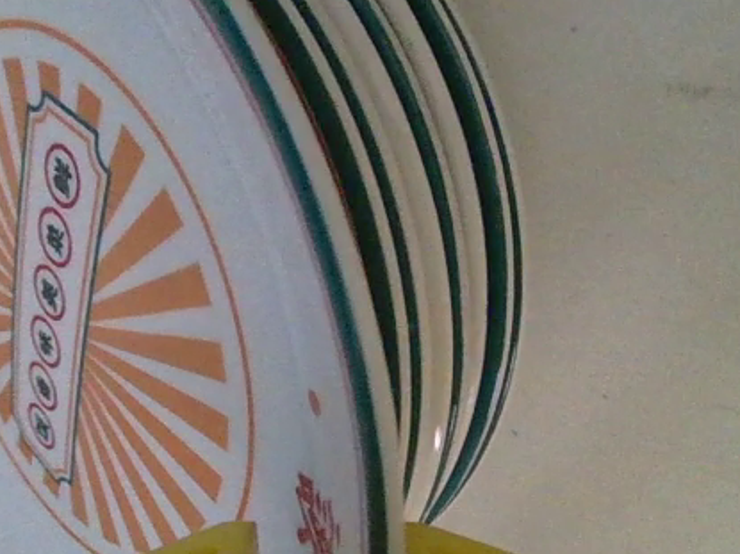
Find the distance between pixel x=519, y=134 and the camera. Answer: 12.8 cm
Tell me the distance from the viewpoint to pixel x=682, y=4. Answer: 11.2 cm
Any idea how far pixel x=633, y=346 is from pixel x=596, y=469? Answer: 2.9 cm
Looking at this photo, what's the depth of pixel x=475, y=496? Answer: 16.0 cm
Measure the straight-line distance from pixel x=534, y=113 to pixel x=519, y=134. Answer: 0.4 cm
